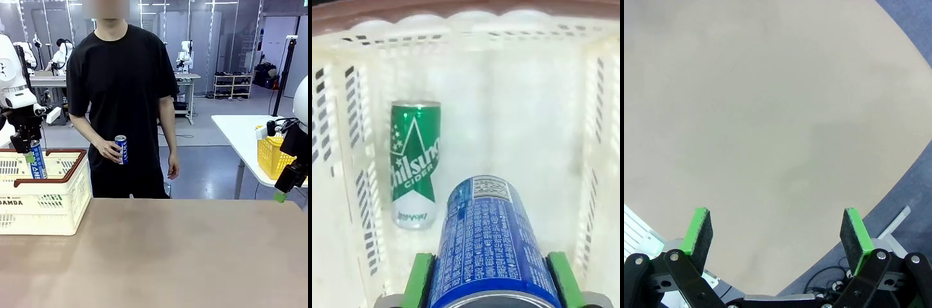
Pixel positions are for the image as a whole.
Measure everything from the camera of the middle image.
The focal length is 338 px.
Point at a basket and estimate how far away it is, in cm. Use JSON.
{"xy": [456, 4], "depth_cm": 14.3}
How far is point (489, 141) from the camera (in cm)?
36.7
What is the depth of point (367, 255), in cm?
34.5
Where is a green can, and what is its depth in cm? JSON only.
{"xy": [415, 165], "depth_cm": 33.2}
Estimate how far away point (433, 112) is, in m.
0.326
